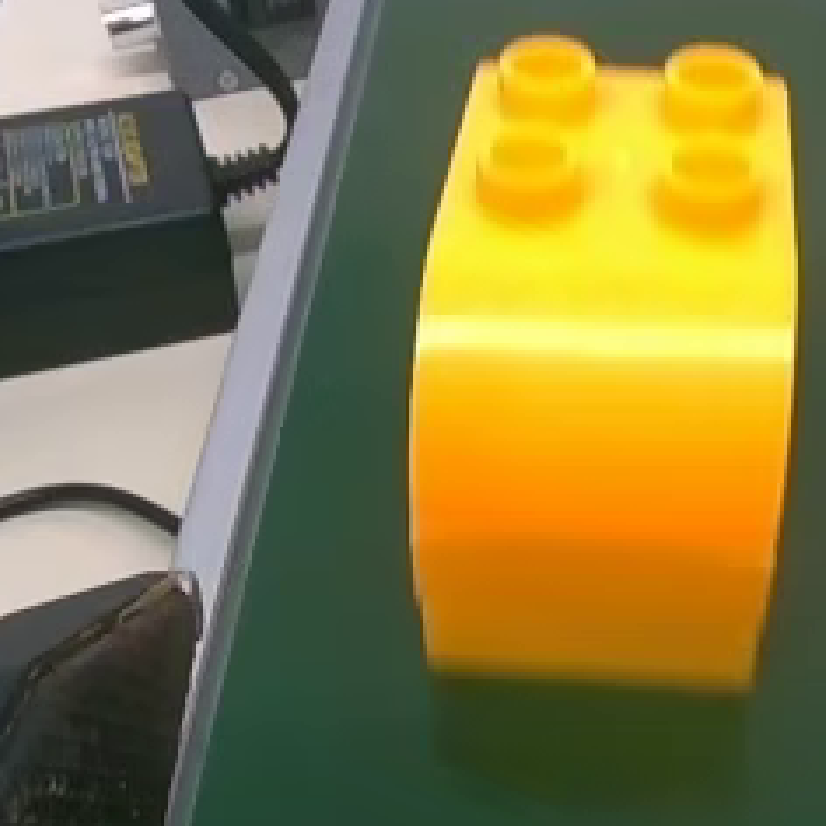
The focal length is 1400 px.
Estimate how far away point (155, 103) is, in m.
0.30
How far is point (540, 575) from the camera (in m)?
0.12
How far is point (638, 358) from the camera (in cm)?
11.3
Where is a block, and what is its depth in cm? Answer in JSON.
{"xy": [603, 351], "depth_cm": 11.4}
